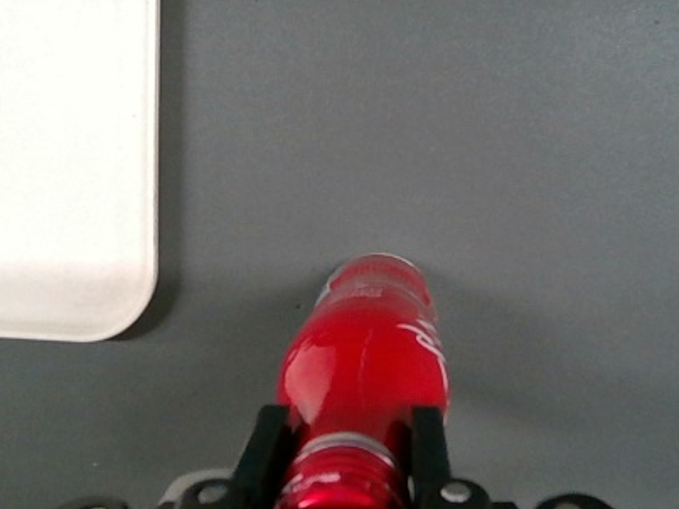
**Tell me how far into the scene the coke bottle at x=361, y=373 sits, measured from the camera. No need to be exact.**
I'd estimate 16 centimetres.

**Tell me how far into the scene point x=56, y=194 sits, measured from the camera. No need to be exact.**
I'd estimate 31 centimetres.

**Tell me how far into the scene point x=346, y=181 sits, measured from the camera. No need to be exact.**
I'd estimate 29 centimetres.

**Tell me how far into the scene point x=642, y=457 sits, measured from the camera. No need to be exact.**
I'd estimate 30 centimetres.

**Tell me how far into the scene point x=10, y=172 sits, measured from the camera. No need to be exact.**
I'd estimate 31 centimetres.

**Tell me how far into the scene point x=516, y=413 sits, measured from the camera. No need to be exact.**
I'd estimate 30 centimetres.

